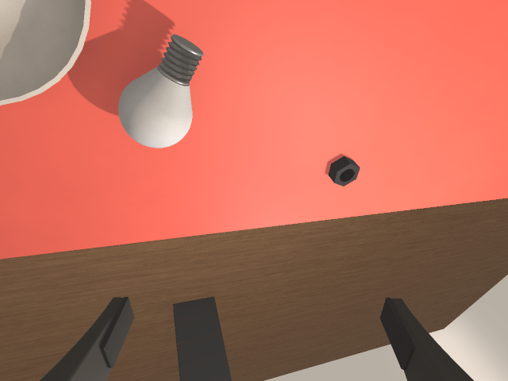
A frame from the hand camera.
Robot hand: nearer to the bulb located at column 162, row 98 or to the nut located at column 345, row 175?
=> bulb
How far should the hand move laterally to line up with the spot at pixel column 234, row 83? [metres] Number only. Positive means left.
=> 0.021
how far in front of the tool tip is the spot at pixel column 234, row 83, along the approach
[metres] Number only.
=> 0.206
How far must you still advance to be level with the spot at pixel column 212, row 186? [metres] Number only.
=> 0.225
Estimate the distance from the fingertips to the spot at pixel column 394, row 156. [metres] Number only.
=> 0.356
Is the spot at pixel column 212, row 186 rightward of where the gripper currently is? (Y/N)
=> N
